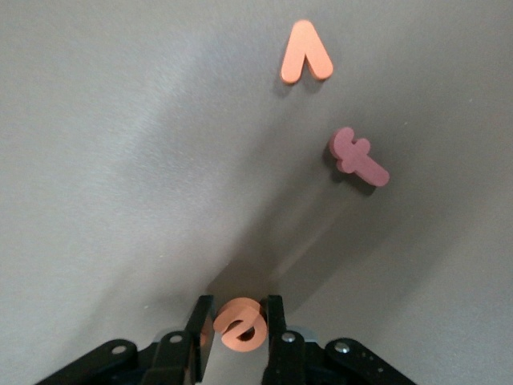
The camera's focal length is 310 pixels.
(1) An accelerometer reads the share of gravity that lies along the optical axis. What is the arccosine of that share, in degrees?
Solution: 10
